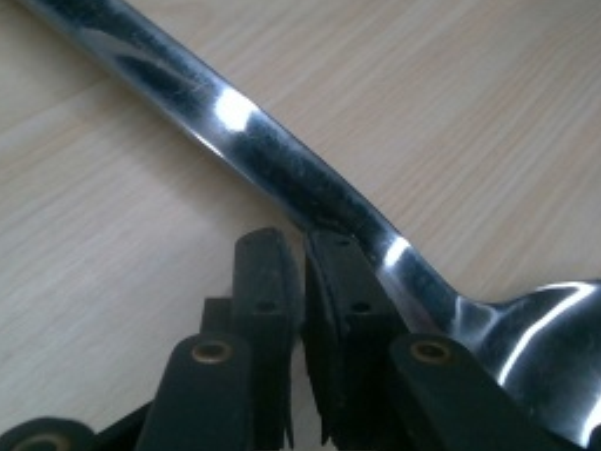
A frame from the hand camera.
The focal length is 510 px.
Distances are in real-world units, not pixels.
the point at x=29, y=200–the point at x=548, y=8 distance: 18.1 cm
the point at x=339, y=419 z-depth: 7.3 cm
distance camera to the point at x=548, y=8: 18.9 cm
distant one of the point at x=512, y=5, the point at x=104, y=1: The point at x=512, y=5
